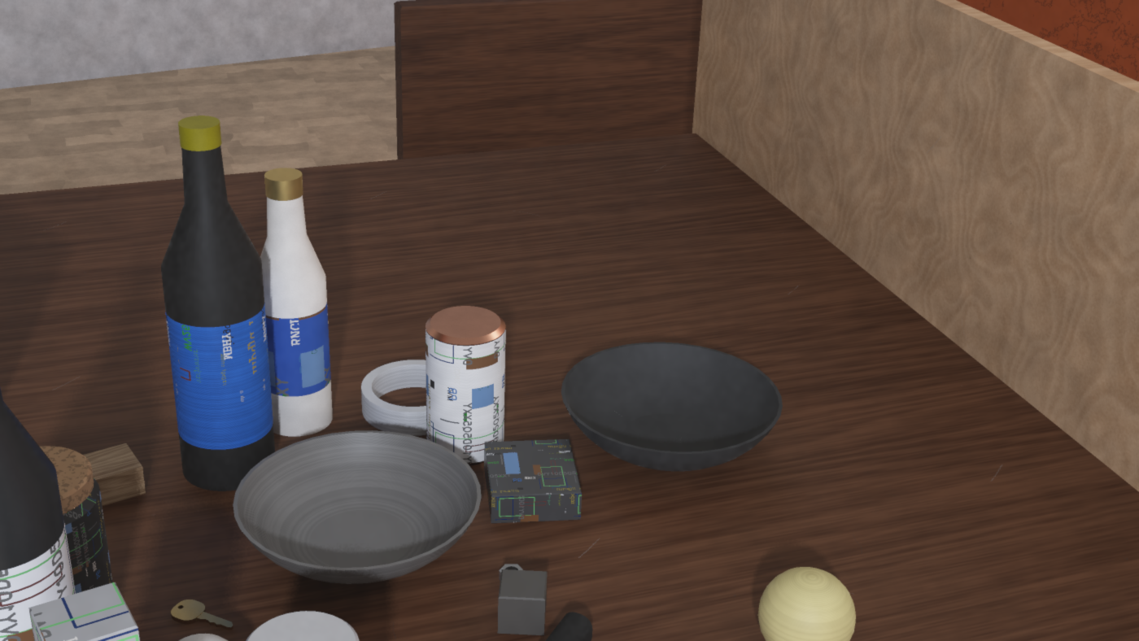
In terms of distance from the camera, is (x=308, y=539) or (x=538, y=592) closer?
(x=538, y=592)

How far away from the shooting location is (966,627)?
1020 millimetres

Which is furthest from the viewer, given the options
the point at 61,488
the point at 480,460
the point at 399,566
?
the point at 480,460

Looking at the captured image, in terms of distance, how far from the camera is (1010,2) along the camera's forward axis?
14.678 ft

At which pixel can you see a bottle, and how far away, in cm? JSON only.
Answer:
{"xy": [294, 312], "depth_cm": 116.3}

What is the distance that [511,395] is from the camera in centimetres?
129.3

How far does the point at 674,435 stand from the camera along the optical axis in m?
1.233

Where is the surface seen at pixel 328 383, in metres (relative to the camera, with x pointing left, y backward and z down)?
(0.210, -1.220, 0.055)

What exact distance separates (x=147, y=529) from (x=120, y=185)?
0.735 m

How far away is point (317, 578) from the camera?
1001 mm

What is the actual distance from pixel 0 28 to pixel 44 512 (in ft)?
11.113

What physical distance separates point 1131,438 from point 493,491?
54.3 centimetres

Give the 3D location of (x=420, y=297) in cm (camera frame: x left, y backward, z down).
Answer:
(15.6, -146.7, -2.4)

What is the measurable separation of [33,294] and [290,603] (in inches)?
23.48

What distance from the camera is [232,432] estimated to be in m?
1.117

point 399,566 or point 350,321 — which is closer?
point 399,566

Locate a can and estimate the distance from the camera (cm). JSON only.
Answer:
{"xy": [465, 380], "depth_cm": 114.3}

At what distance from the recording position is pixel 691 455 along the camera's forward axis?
3.702 ft

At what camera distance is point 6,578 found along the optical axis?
2.636ft
